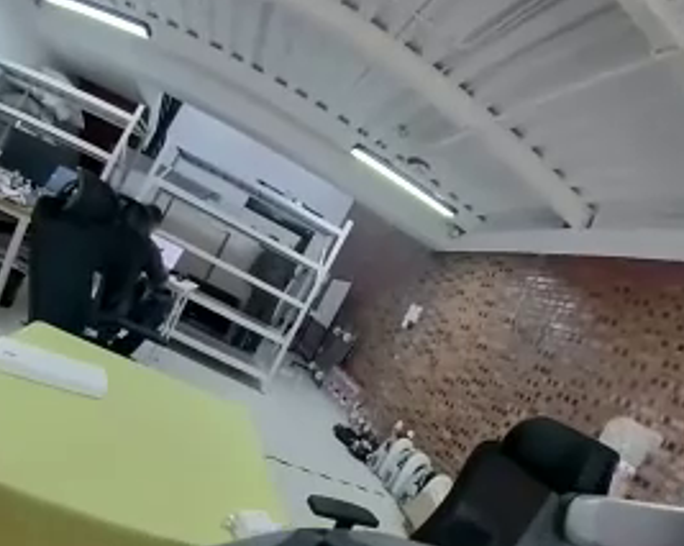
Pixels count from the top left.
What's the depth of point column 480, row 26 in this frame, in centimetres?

Point column 480, row 26 sits about 208.0 cm away.

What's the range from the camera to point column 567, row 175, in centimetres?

About 293.1 cm from the camera.

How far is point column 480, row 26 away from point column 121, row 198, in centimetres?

They're about 231.9 cm apart.

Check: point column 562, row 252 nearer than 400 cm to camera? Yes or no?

yes

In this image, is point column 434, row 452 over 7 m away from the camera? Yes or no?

no

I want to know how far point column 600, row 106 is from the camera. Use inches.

Depth: 83.0 in.

